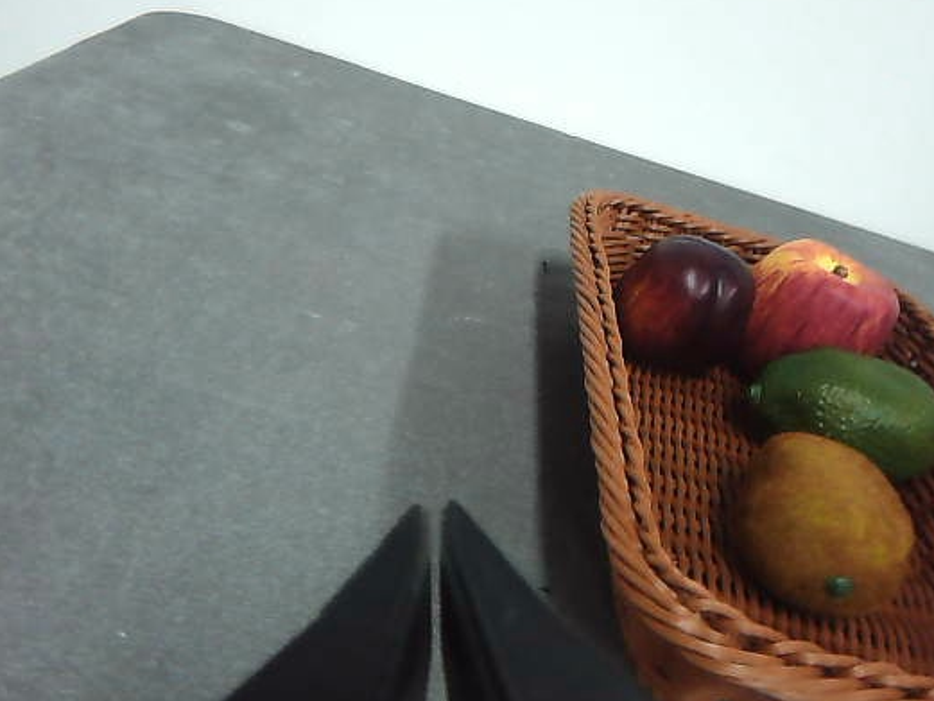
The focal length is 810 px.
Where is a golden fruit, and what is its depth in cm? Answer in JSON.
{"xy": [823, 522], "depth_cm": 26.5}
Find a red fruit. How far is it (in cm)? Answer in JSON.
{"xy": [820, 300], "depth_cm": 37.3}
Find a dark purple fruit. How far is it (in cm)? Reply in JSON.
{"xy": [683, 300], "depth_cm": 36.7}
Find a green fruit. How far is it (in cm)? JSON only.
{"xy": [852, 409], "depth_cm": 33.5}
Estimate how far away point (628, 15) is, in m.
0.68
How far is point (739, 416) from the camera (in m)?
0.39
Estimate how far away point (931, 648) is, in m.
0.30
